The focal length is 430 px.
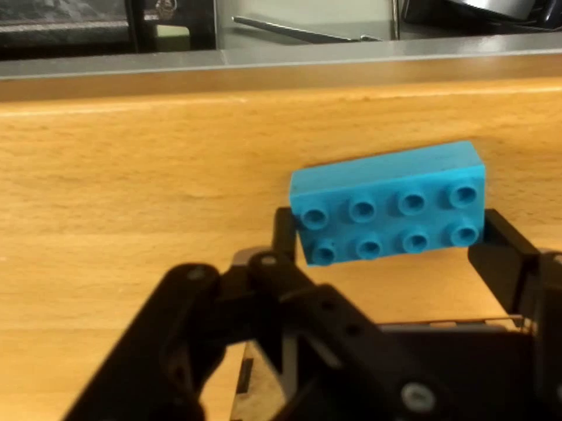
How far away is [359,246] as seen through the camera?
0.15 metres

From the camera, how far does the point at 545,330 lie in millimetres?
82

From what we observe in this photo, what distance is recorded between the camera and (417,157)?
0.510 ft

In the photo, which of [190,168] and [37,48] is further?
[37,48]

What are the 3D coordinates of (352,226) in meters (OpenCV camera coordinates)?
(0.026, 0.006, 0.154)

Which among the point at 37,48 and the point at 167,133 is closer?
the point at 167,133

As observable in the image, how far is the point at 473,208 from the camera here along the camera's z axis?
14.6cm

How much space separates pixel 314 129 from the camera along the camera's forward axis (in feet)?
0.56

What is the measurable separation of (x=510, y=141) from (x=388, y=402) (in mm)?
133

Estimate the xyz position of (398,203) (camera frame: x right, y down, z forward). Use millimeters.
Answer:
(40, -2, 146)

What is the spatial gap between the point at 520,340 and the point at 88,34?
297 millimetres

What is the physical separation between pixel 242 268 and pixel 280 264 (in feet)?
0.04

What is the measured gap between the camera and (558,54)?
17.4cm

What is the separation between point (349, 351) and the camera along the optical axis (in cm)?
7.7

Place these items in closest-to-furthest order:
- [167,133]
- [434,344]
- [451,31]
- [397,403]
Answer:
[397,403] → [434,344] → [167,133] → [451,31]

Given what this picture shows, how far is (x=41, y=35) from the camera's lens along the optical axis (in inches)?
11.34

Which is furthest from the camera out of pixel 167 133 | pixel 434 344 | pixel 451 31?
pixel 451 31

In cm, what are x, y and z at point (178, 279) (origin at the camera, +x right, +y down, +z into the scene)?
(-2.6, 1.8, 11.2)

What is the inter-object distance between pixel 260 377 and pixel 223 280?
4.22 inches

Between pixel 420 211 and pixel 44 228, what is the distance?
0.17 metres

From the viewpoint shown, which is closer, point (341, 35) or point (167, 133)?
point (167, 133)

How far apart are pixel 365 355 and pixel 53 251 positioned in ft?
0.64

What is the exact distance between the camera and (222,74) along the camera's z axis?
191 mm
